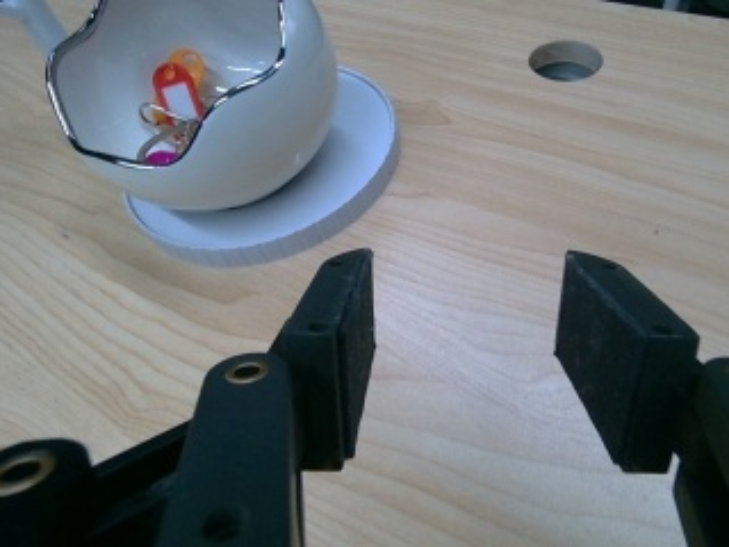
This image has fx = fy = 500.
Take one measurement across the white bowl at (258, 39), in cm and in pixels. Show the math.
Physical size ≈ 13.0 cm
Opposite edges: (53, 104), (331, 104)
Apparent size = 331 − 53 = 278 px
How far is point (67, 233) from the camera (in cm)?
29.5
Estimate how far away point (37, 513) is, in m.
0.051
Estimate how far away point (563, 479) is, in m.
0.188
